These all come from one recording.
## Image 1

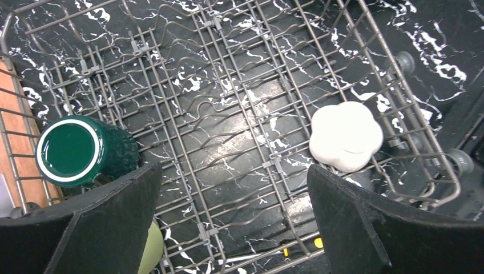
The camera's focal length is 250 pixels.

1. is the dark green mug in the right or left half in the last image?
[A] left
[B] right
A
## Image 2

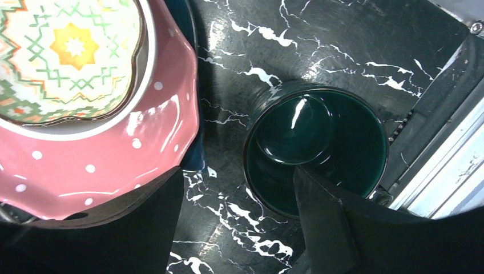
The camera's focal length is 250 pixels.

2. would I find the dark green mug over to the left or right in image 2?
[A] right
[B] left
A
